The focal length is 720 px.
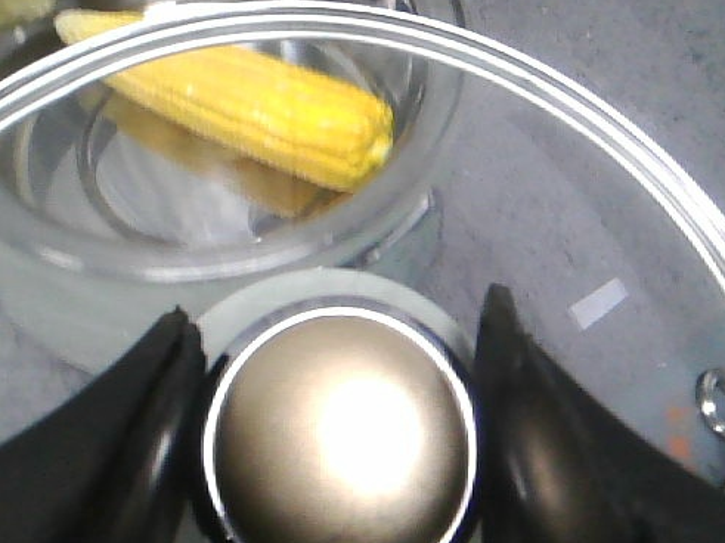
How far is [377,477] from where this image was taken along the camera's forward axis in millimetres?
105

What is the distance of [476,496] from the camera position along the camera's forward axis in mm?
108

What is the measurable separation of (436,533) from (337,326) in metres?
0.032

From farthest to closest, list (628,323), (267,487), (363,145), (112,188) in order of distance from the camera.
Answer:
(628,323)
(112,188)
(363,145)
(267,487)

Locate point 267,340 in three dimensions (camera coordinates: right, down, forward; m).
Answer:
(-0.014, 0.010, 0.110)

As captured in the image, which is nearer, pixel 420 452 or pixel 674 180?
pixel 420 452

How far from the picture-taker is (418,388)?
0.110 meters

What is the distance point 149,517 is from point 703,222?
0.479 feet

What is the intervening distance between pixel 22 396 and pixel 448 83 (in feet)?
0.831

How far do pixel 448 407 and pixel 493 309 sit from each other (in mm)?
20

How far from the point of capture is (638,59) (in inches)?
19.73

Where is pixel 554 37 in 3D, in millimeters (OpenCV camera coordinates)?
(136, -166, 504)

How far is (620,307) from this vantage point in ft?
1.366

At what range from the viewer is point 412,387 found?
11.0cm

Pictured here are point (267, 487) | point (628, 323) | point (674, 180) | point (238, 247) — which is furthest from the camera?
point (628, 323)

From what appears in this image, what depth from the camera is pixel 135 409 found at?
0.288 feet

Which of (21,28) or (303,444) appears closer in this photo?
(303,444)

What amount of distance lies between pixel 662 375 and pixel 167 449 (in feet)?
1.179

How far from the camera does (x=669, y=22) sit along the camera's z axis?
521mm

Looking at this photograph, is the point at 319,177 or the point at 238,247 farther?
the point at 319,177

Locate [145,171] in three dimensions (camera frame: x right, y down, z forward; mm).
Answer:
(-115, -53, 379)

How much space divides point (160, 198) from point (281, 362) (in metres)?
0.286

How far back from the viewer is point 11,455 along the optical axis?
0.077 meters
